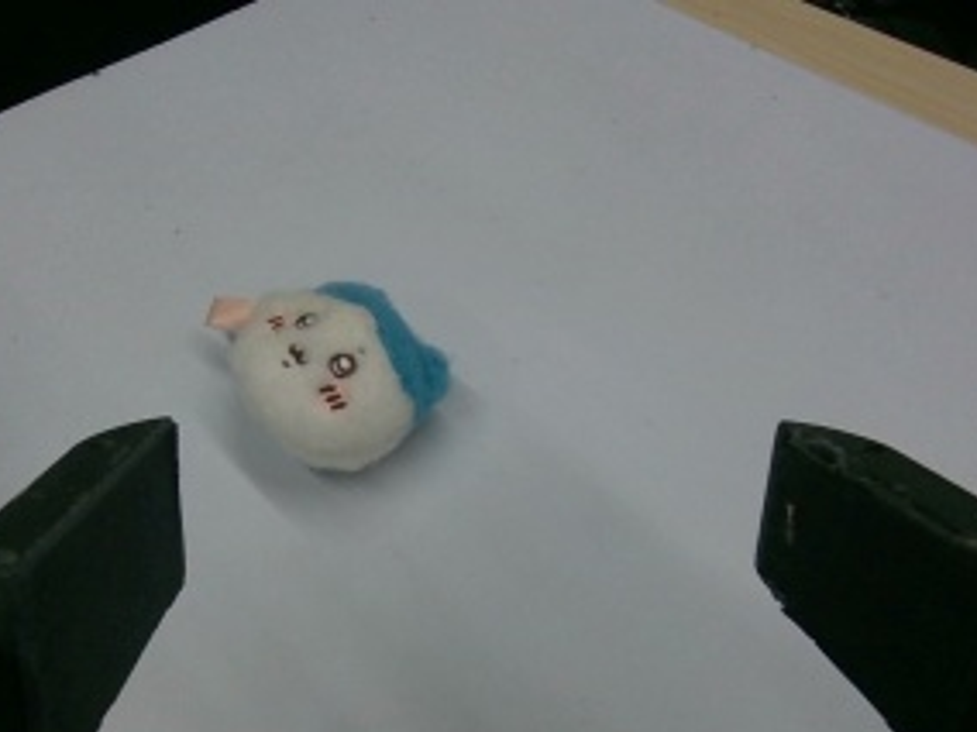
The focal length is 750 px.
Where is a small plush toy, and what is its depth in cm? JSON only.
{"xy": [342, 376], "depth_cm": 20.7}
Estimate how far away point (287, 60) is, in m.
0.353
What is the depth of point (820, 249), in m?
0.280
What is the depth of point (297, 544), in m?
0.215
